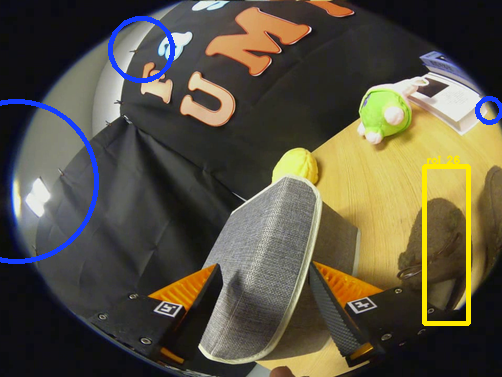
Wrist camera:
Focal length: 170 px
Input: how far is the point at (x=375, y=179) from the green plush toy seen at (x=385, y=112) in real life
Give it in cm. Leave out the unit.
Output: 15.5
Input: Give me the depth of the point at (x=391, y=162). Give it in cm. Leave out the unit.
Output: 25.5
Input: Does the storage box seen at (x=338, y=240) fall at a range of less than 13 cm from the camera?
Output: no
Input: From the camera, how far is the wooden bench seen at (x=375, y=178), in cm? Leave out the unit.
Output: 27.9
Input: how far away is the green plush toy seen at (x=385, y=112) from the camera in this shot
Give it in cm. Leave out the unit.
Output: 21.1
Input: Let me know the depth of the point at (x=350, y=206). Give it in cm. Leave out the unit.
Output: 30.0
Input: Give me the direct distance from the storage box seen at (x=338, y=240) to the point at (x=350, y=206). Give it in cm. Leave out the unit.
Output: 14.1
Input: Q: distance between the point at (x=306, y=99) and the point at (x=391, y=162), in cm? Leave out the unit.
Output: 44.5
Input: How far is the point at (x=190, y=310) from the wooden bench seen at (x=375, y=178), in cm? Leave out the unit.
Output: 36.9
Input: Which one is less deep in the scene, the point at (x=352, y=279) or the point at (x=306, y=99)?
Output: point at (x=352, y=279)
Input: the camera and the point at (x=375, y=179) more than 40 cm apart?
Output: no
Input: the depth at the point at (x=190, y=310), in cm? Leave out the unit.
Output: 6.7
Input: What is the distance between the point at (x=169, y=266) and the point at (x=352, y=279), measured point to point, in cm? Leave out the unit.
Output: 94.3
